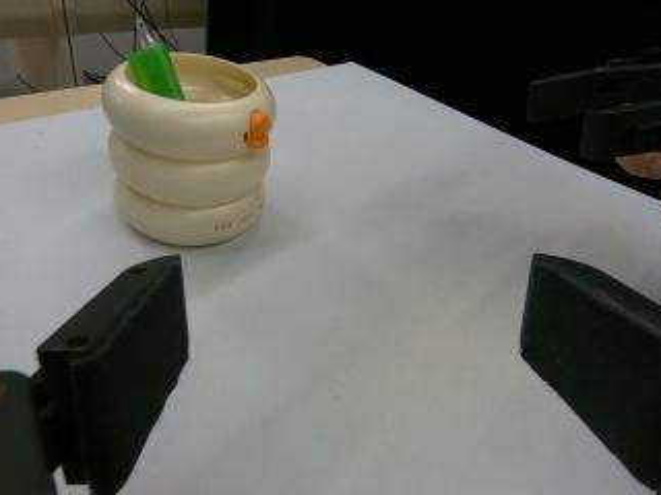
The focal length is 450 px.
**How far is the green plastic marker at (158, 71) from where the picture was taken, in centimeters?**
26.2

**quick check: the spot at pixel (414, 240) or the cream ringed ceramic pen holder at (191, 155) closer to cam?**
cream ringed ceramic pen holder at (191, 155)

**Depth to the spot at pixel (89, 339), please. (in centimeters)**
6.4

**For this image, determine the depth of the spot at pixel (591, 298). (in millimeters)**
82

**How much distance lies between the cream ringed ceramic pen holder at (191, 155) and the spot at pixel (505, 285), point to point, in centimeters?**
23.6

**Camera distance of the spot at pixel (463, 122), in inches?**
22.5

